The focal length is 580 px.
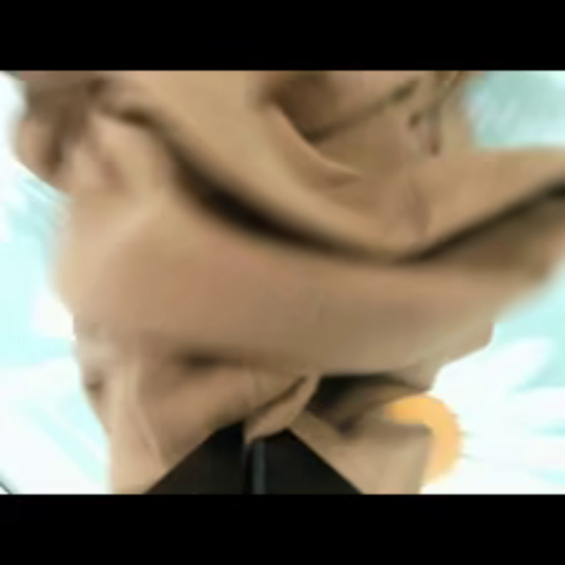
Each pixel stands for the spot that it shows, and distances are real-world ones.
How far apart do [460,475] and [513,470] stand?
0.019 m

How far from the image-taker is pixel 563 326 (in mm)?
194

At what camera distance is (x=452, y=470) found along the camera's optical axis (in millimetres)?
221

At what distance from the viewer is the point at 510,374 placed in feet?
0.673

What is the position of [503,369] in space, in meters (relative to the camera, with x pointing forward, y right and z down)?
(0.206, 0.092, 0.020)

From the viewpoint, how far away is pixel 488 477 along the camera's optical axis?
0.704 feet

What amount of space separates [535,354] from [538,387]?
11 mm

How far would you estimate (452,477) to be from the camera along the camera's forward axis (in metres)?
0.222

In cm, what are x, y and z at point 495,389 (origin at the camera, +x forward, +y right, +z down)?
(20.9, 9.0, 2.7)

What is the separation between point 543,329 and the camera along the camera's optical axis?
0.197 metres

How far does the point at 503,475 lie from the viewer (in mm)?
211

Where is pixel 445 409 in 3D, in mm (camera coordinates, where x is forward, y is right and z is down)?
(220, 76, 37)

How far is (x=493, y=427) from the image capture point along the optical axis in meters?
0.211

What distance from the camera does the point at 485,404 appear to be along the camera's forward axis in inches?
8.32
